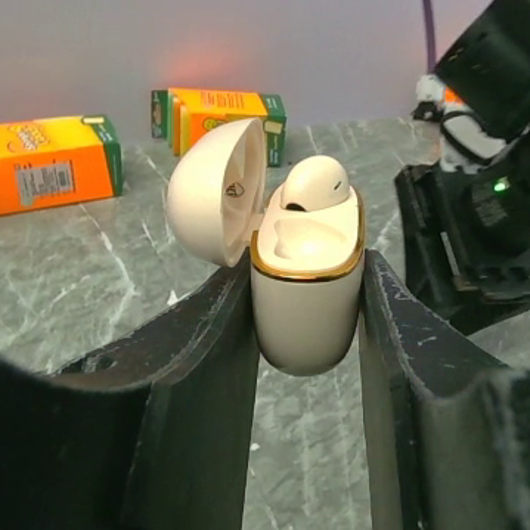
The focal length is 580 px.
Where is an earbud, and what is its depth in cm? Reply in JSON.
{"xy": [318, 180], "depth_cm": 13.4}
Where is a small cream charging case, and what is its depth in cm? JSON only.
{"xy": [307, 254], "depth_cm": 11.5}
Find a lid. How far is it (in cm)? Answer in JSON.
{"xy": [216, 183], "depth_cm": 11.0}
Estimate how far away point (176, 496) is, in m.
0.069
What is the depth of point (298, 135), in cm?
81.5
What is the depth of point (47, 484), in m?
0.045
